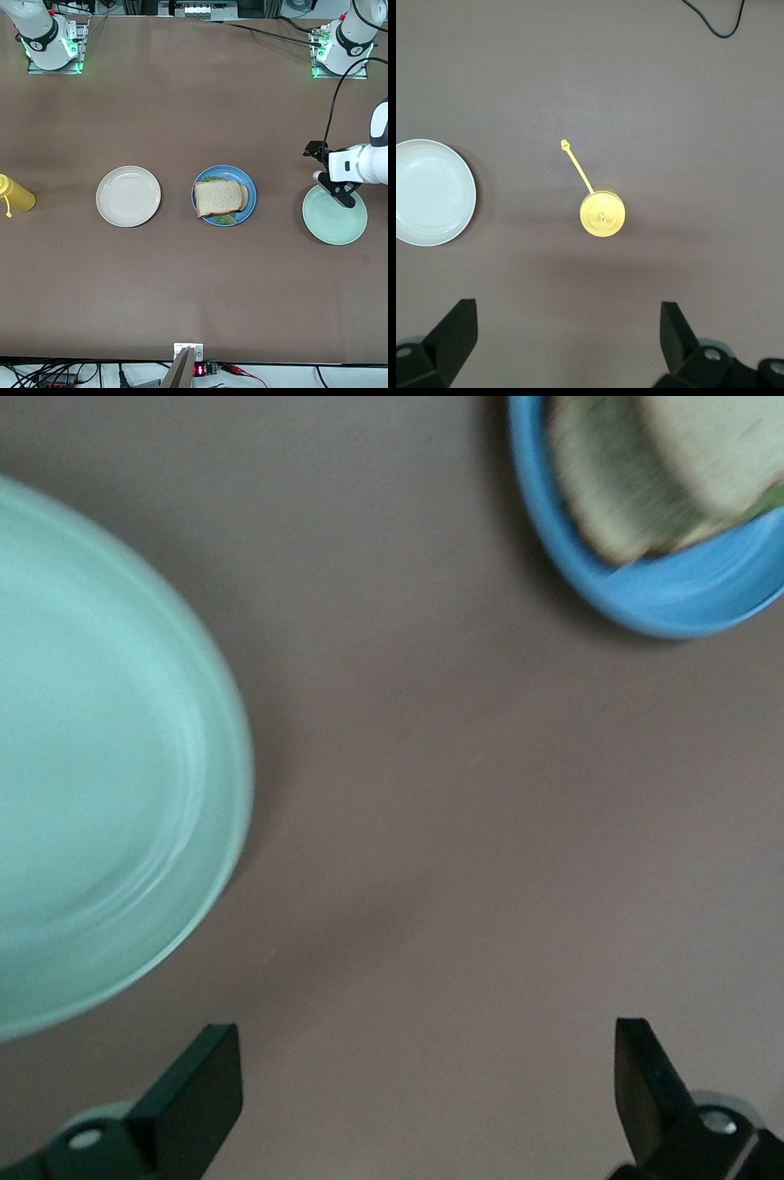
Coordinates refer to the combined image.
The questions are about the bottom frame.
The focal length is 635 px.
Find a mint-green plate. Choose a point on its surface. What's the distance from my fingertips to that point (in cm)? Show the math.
Where the fingertips would meet: pixel (432, 1034), depth ≈ 16.4 cm
Mint-green plate: pixel (59, 757), depth ≈ 23.4 cm
Ahead = object depth − fingertip depth = 23.4 − 16.4 = 7.0 cm
Right of the fingertips ≈ -14.3 cm
Down from the fingertips ≈ -7.6 cm
Distance = √(ahead² + right² + down²) = √(7.0² + (-14.3)² + (-7.6)²) = 17.6 cm
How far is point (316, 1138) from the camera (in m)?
0.338
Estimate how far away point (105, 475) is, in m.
0.221
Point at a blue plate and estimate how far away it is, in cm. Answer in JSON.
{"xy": [728, 582], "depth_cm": 33.0}
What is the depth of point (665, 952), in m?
0.407
